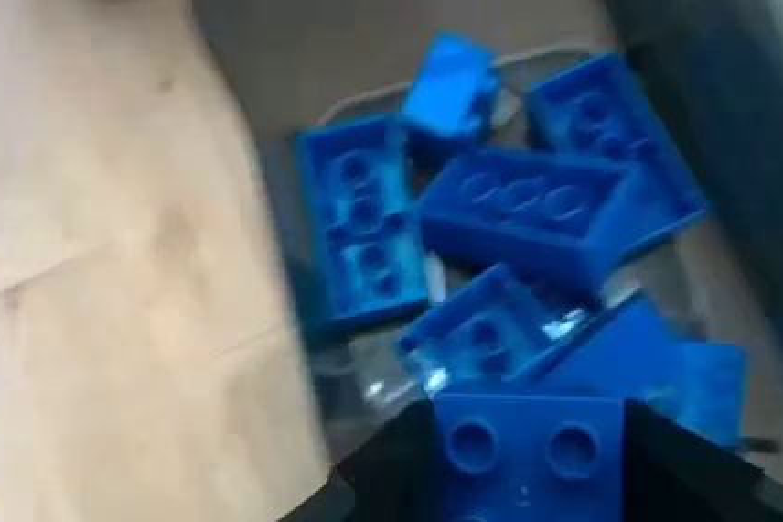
If a torch held at the camera lights two identical objects, which ends up lit more weakly, the small square blue block at x=531, y=519 or the small blue studded plastic brick at x=449, y=101?
the small blue studded plastic brick
To hide the small square blue block at x=531, y=519, which half of the photo should you cover, the left or right?
right
Turn the image a quarter turn counterclockwise. Which of the small blue studded plastic brick at x=449, y=101 or the small square blue block at x=531, y=519 would then be further right?
the small square blue block
Suppose a sheet of paper hides the photo's right half. Would most of the small square blue block at x=531, y=519 be hidden?
yes
Would a stick that only spans the distance from the camera to the small blue studded plastic brick at x=449, y=101 be long enough to touch the small square blue block at x=531, y=519 from the camera?
yes
